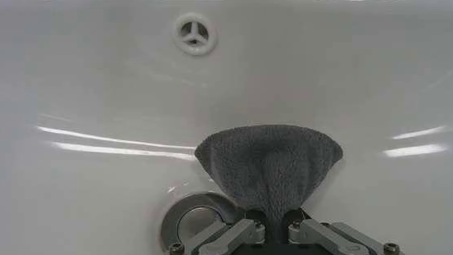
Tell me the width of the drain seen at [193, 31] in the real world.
Looks like 0.026 meters.
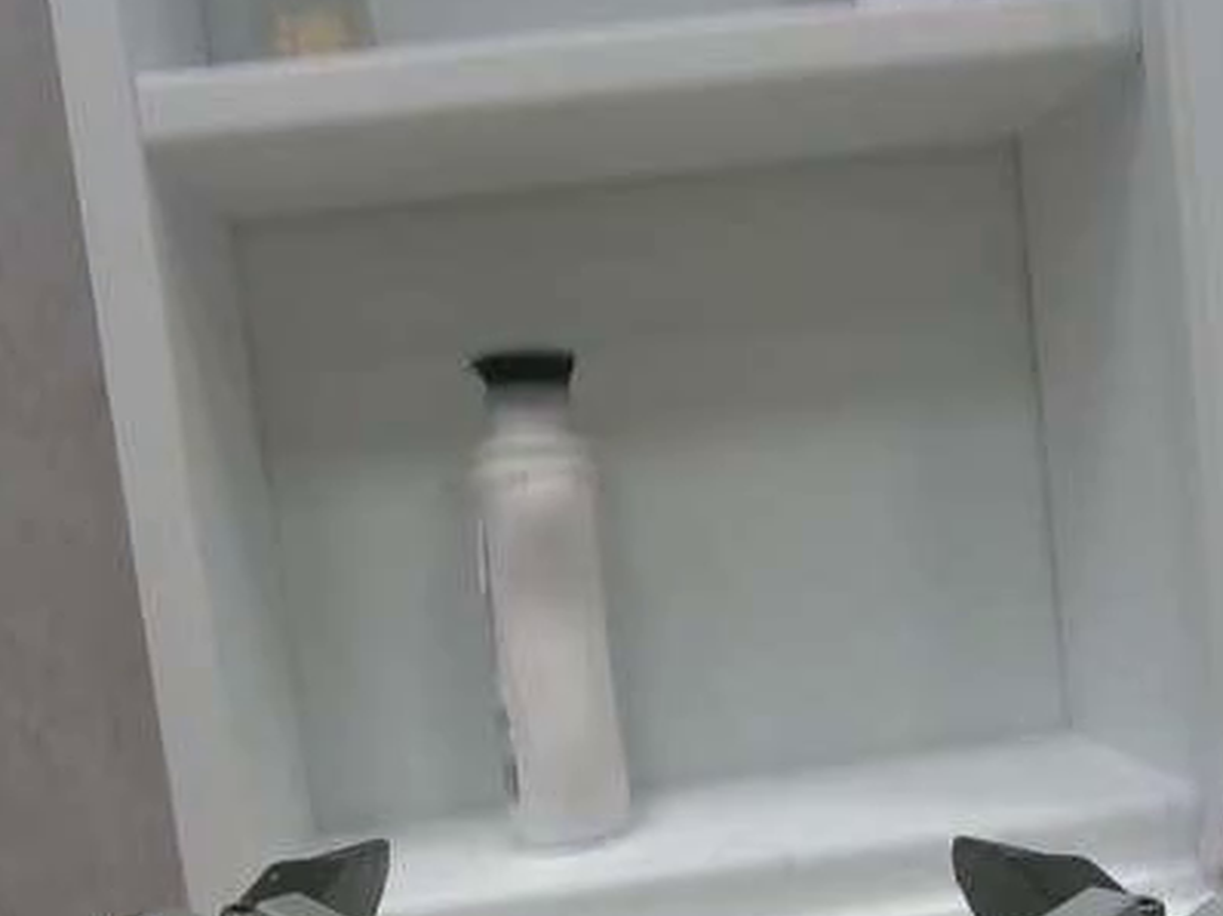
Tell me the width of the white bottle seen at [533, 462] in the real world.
Looks like 0.034 meters.
